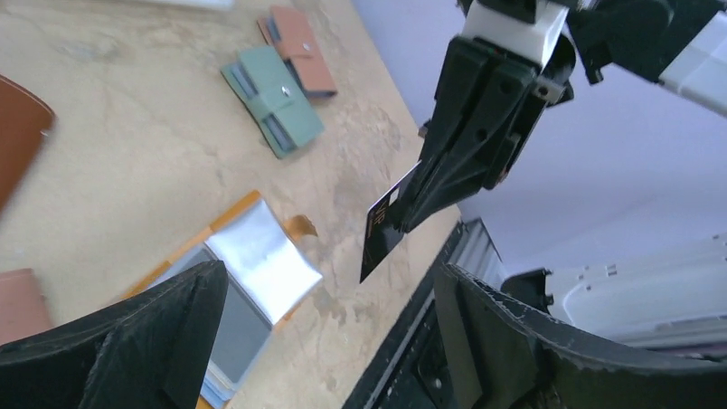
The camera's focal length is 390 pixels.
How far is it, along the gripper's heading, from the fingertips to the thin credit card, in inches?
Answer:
About 3.3 inches.
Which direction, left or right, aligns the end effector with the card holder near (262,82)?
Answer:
Left.
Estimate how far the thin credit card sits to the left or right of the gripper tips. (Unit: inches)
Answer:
1.3 inches right.
